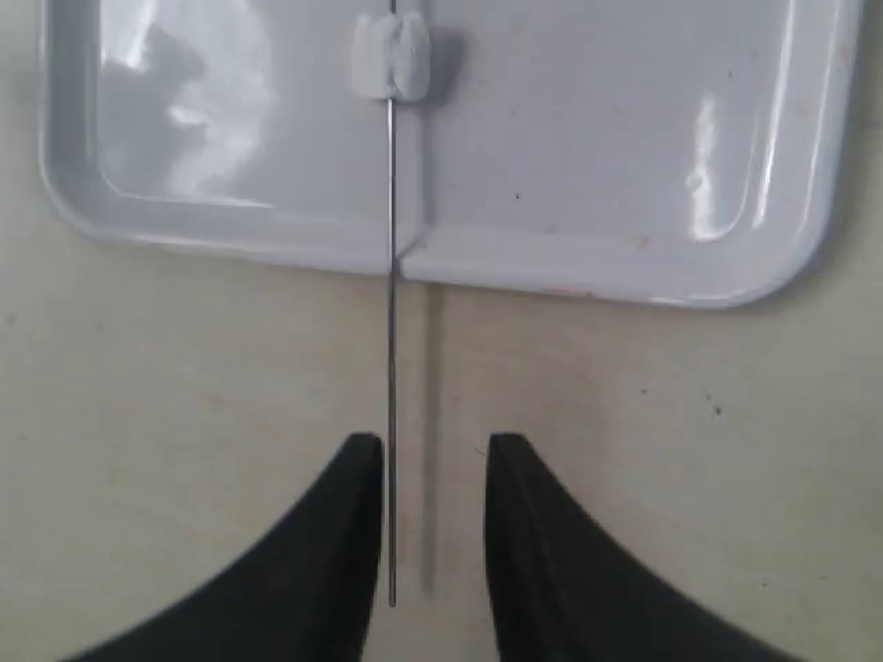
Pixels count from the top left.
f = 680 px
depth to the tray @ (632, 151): 20.7 cm
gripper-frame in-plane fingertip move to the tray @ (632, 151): Right by 6.0 cm and up by 4.3 cm
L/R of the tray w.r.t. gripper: Right
